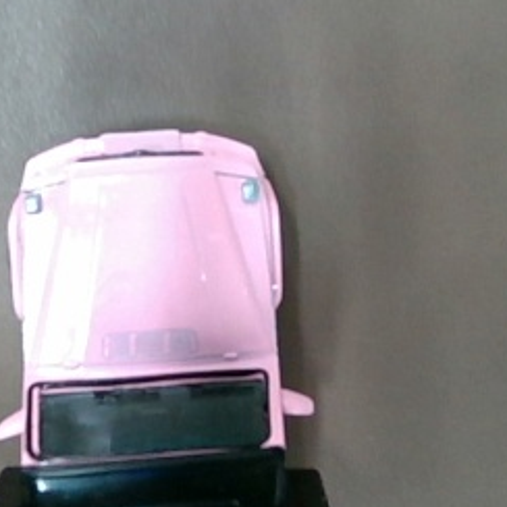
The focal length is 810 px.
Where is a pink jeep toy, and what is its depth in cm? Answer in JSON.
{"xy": [146, 237], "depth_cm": 14.4}
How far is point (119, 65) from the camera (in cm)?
16.9
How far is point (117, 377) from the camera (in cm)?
14.0
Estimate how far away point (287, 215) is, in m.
0.173
